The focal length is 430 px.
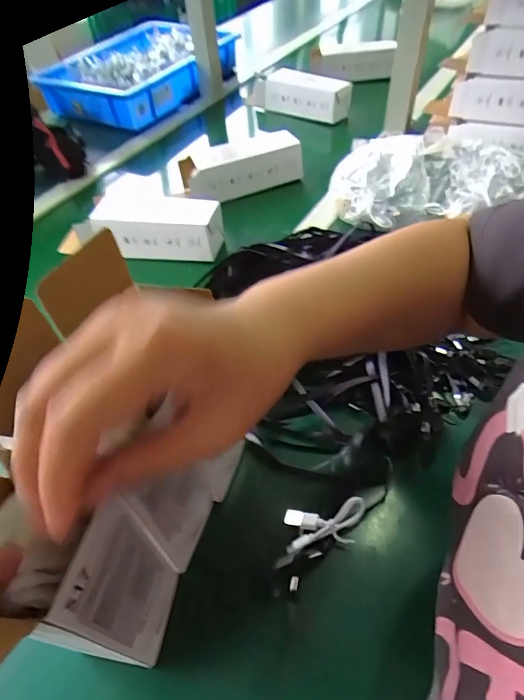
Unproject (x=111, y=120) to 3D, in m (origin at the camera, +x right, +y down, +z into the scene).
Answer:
(-0.316, -0.481, 0.910)

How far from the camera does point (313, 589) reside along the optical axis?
1.194ft

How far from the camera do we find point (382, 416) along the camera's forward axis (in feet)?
1.387

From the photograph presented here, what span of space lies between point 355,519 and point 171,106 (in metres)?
0.978

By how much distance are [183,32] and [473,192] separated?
88.8 cm

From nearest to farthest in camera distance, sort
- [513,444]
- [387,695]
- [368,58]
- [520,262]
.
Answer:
1. [513,444]
2. [520,262]
3. [387,695]
4. [368,58]

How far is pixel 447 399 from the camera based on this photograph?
44.8 cm

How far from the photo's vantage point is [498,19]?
0.609m

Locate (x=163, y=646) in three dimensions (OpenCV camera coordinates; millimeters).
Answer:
(-74, 223, 326)

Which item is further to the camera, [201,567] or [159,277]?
[159,277]

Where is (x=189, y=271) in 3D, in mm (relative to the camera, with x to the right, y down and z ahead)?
(-106, -114, 630)

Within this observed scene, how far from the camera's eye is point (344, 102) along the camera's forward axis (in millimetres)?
907

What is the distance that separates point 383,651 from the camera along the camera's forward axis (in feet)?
1.145

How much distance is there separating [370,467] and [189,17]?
3.441 ft

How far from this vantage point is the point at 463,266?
0.971 ft

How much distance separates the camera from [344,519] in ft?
1.185

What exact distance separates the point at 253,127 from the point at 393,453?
0.878 metres

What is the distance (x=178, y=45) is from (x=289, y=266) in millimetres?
867

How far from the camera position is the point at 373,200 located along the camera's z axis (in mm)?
614

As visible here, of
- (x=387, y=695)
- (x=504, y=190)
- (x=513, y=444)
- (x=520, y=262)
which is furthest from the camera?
(x=504, y=190)

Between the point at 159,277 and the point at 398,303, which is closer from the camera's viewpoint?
the point at 398,303

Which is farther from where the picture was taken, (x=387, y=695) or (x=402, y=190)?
(x=402, y=190)

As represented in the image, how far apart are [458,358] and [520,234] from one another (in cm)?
21.3
